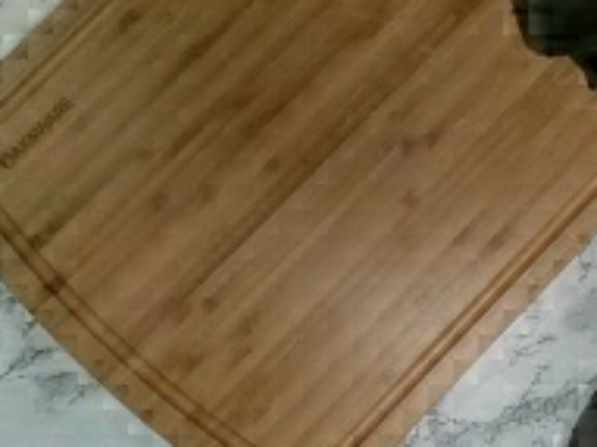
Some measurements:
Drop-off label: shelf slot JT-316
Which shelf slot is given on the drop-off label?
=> JT-316
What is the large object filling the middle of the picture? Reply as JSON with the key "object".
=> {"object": "wooden cutting board"}
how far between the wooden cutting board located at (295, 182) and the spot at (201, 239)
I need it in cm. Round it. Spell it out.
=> six centimetres
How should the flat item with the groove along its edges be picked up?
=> Grip it by an edge
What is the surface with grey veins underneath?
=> The marble-patterned surface is under the wooden cutting board.
